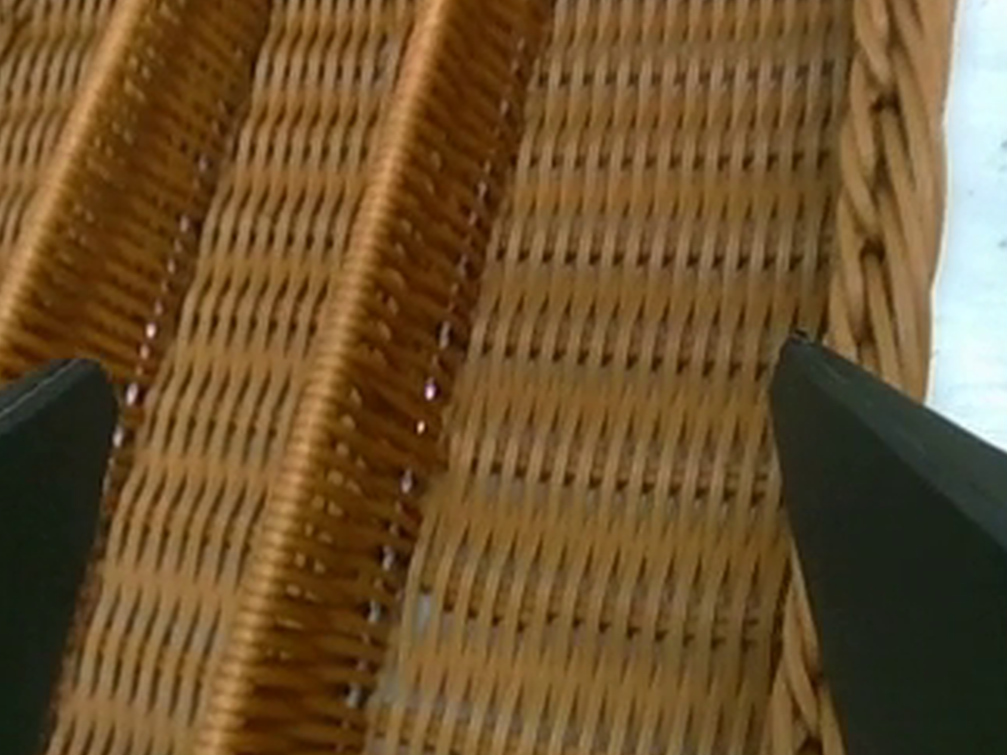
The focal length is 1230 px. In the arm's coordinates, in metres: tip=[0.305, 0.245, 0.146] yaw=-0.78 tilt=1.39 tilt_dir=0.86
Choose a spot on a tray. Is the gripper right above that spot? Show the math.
Tray: pixel (478, 101)
Going straight down, the gripper lands at: (675, 575)
Offset right in the image ≈ -0.028 m
Offset up in the image ≈ 0.101 m
Image right, in the arm's axes = (cos(yaw), sin(yaw)) = (cos(-0.78), sin(-0.78)) = (0.711, -0.703)
Image up, in the arm's axes = (-sin(yaw), cos(yaw)) = (0.703, 0.711)
Move = offset right * image right + offset up * image up = -0.028 * (0.711, -0.703) + 0.101 * (0.703, 0.711) = (0.051, 0.091) m
Target = tip + move = (0.305, 0.245) + (0.051, 0.091) = (0.356, 0.336) m
Distance to move = sqrt(0.051^2 + 0.091^2) = 0.104 m
Lined up (within 0.02 m)? 0.104 >= 0.02, so no
